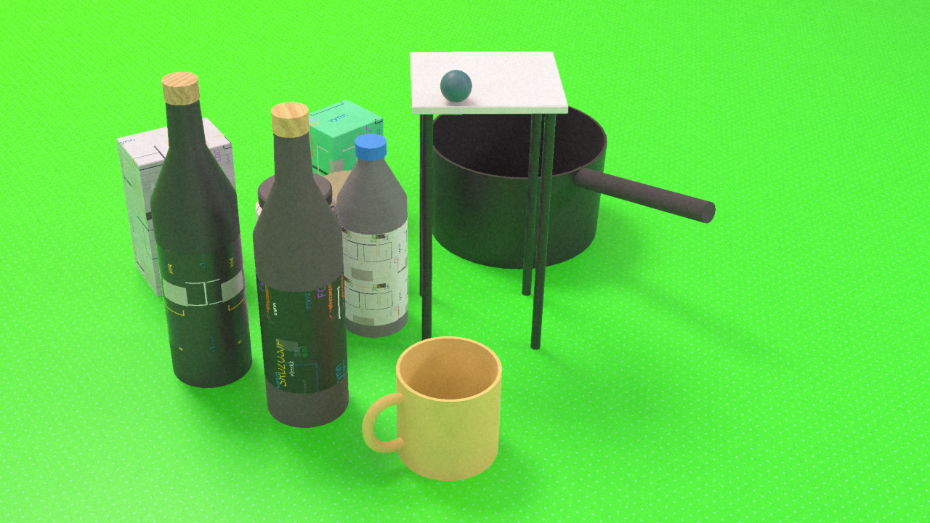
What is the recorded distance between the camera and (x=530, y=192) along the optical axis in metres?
1.226

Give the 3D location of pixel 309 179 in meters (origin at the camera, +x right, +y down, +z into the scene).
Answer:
(-0.128, -0.067, 1.004)

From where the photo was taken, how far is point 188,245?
1067mm

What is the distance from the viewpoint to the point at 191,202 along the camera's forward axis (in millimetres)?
1051

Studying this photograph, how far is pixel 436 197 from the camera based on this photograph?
1.351m

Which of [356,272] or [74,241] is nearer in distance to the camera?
[356,272]

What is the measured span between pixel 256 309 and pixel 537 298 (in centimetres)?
29.9

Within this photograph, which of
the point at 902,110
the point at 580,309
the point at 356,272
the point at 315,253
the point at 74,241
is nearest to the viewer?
the point at 315,253

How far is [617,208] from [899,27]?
782mm

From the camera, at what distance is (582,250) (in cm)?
136.8

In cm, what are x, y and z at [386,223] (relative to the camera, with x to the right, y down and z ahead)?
(-7.5, -3.6, 115.7)

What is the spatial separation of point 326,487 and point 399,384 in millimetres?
110

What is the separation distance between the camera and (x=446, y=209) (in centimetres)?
133.8

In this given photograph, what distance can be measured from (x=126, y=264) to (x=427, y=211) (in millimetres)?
398

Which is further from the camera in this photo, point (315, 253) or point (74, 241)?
point (74, 241)

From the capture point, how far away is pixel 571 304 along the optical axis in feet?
4.208

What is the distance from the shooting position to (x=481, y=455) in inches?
41.49
